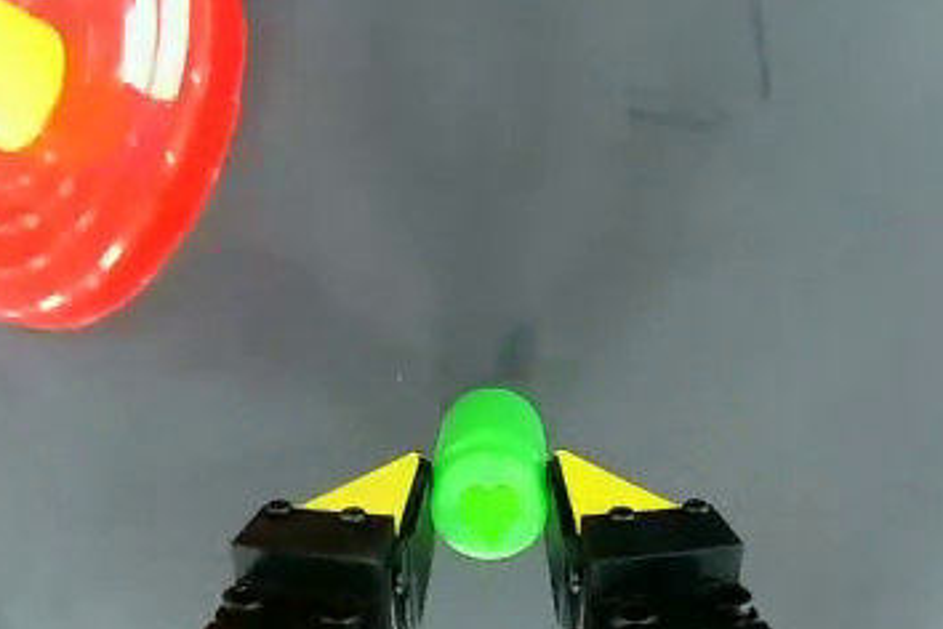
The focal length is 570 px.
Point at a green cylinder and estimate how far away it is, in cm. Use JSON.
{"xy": [491, 449], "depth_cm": 11.0}
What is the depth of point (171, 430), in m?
0.164
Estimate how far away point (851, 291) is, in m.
0.175
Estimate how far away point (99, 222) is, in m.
0.143
